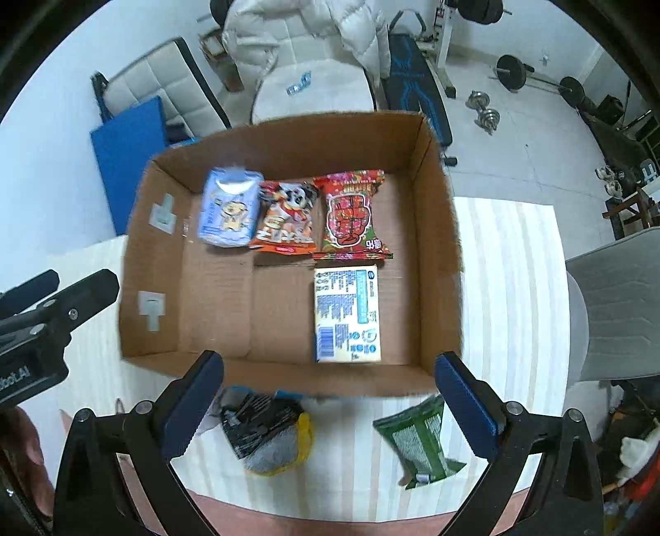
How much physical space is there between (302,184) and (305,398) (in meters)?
0.26

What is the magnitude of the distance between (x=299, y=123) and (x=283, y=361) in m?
0.26

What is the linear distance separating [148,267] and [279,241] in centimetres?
17.2

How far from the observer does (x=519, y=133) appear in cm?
100.5

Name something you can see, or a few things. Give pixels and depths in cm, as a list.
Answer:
- red snack bag (351, 215): 26.3 cm
- black pouch (264, 429): 25.9 cm
- blue pack (229, 212): 28.5 cm
- green packet (419, 441): 22.3 cm
- cardboard box (437, 231): 21.3 cm
- yellow pack (347, 313): 23.4 cm

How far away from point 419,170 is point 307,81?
2.531 feet

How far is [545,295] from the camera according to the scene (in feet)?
0.85

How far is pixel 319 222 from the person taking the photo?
0.987 feet

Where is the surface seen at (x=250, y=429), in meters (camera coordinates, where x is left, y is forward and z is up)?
(0.095, 0.262, -0.182)

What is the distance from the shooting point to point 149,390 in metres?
0.31

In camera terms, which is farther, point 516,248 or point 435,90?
point 435,90

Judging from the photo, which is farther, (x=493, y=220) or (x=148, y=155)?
(x=148, y=155)

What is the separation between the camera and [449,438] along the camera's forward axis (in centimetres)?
24.9

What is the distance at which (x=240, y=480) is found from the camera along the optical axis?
0.27 metres

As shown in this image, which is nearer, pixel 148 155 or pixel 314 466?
pixel 314 466

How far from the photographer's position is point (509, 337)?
0.26 meters

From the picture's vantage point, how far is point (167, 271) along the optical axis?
0.29 m

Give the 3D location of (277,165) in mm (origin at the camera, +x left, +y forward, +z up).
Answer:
(62, 285, 140)
